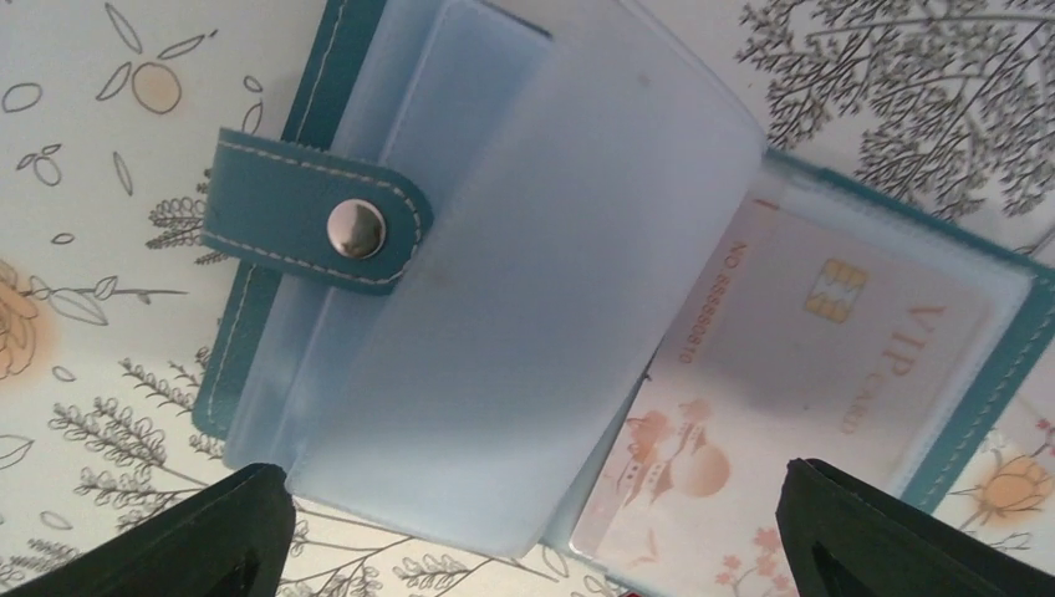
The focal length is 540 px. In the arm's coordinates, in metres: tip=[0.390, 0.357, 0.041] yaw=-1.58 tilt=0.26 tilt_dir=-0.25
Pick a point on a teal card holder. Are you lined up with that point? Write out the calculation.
Teal card holder: pixel (555, 158)
Spot straight below the gripper: (537, 454)
Error right in the image ~ 0.003 m
Error up in the image ~ 0.059 m
Image right, in the arm's axes = (cos(yaw), sin(yaw)) = (cos(-1.58), sin(-1.58)) = (-0.009, -1.000)
Image up, in the arm's axes = (-sin(yaw), cos(yaw)) = (1.000, -0.009)
Move = error right * image right + error up * image up = 0.003 * (-0.009, -1.000) + 0.059 * (1.000, -0.009) = (0.059, -0.004) m
Goal = tip + move = (0.390, 0.357) + (0.059, -0.004) = (0.449, 0.353) m
Distance to move = sqrt(0.059**2 + (-0.004)**2) = 0.059 m
Lined up (within 0.02 m)? 0.059 >= 0.02, so no
